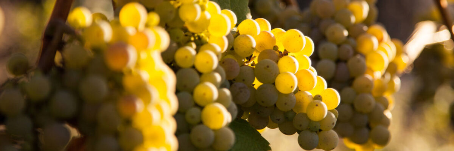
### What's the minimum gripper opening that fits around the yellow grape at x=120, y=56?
about 1.4 centimetres

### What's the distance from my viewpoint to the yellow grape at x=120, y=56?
about 24.7 centimetres

